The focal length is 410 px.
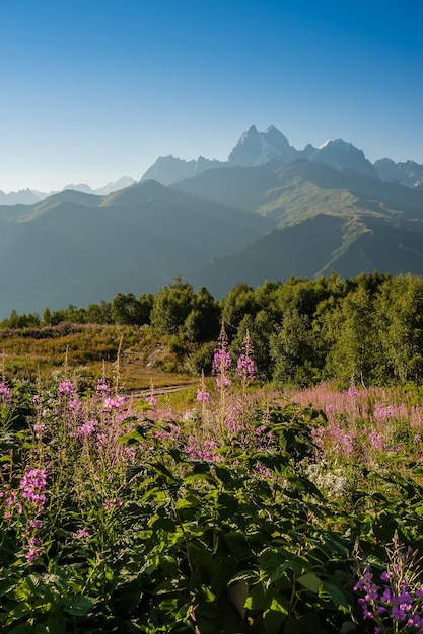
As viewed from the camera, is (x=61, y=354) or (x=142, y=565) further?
(x=61, y=354)

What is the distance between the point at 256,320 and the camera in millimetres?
34344

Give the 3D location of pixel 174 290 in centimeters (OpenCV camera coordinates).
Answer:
(-429, -316, 4781)

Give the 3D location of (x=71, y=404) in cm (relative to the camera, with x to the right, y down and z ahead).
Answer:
(-160, 101, 466)

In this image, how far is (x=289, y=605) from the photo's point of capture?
219 cm

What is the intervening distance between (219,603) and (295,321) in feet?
88.0

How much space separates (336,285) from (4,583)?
41.3m

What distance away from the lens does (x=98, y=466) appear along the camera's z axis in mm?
3668

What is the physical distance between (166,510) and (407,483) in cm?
200

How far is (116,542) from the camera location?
2.86 meters

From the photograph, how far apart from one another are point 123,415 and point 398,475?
2.51 meters

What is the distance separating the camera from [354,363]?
22.4 meters

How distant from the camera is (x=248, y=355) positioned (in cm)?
506

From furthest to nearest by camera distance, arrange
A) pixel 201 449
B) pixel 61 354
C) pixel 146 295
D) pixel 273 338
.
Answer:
1. pixel 146 295
2. pixel 61 354
3. pixel 273 338
4. pixel 201 449

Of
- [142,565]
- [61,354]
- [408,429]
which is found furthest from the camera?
[61,354]

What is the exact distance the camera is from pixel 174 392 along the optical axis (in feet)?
85.6

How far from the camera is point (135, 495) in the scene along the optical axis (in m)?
3.51

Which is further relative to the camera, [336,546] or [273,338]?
[273,338]

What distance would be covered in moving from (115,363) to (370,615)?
9.06 ft

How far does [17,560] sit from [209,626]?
4.38 feet

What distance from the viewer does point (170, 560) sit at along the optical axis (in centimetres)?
243

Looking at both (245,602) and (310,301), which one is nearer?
(245,602)

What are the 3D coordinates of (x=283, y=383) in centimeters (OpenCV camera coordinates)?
(465, 429, 2625)
